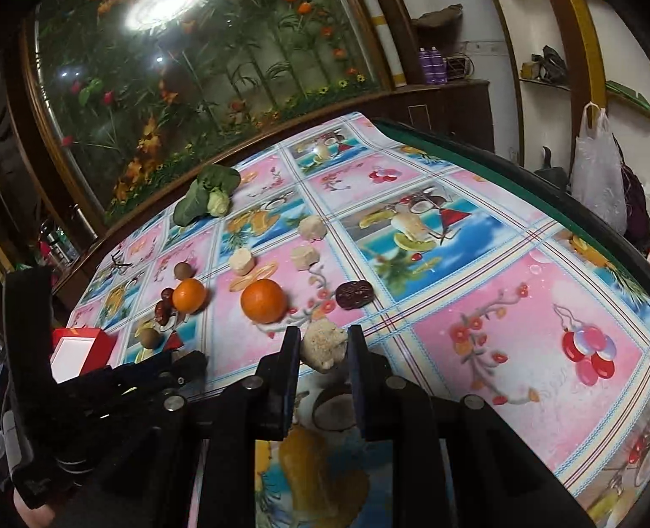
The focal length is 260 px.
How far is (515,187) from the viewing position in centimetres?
20.7

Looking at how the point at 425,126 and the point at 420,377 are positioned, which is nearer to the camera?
the point at 420,377

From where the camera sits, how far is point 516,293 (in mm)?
132

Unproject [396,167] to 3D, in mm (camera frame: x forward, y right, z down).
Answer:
(312, 93, -125)

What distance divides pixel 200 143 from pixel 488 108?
154.8 cm

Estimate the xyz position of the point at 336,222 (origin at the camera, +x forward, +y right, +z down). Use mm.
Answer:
(257, 12, -42)

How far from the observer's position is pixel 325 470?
98mm

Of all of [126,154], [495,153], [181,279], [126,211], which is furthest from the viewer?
[495,153]

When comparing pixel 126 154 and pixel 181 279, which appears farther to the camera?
pixel 126 154

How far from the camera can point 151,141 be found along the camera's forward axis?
0.93 m

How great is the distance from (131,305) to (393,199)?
36.4 cm

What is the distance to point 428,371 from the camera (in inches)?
4.80

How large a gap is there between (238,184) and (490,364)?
0.44 meters

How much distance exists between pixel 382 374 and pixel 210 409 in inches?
2.32

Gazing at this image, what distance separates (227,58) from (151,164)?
63.3 cm

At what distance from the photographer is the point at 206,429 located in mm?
60

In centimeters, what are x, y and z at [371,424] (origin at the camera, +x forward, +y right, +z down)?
(6.2, 1.3, 4.5)

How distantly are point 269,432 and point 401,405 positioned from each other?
1.53 inches

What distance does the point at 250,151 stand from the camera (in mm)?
1077

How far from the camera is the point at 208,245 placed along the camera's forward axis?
325mm

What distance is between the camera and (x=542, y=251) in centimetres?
14.3

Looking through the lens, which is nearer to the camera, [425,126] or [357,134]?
[357,134]

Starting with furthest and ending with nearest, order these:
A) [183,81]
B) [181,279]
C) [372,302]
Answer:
1. [183,81]
2. [181,279]
3. [372,302]
